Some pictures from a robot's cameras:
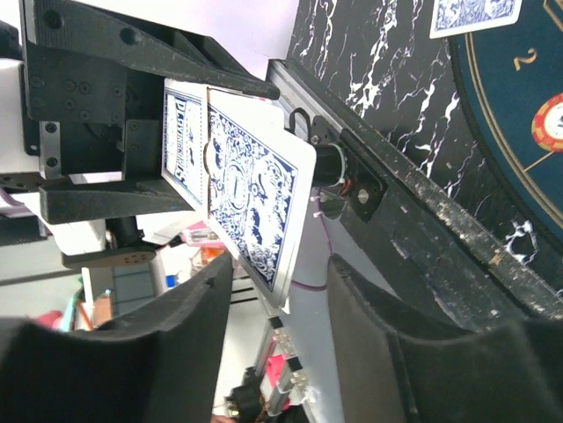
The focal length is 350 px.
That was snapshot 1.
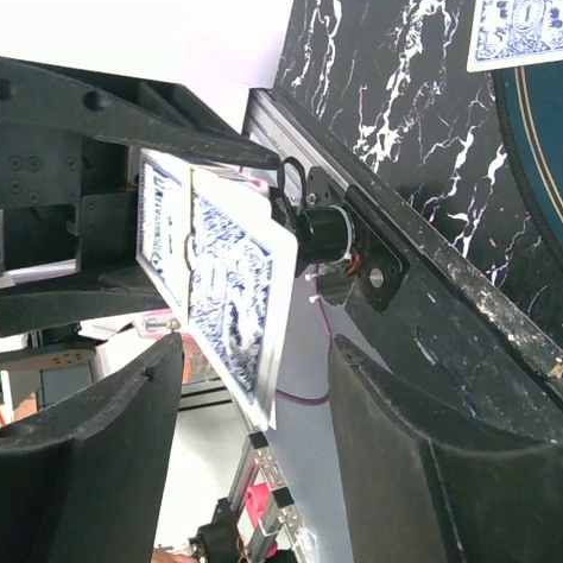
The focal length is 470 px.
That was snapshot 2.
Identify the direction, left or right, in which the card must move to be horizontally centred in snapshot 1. left
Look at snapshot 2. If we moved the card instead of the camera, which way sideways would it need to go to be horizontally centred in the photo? left
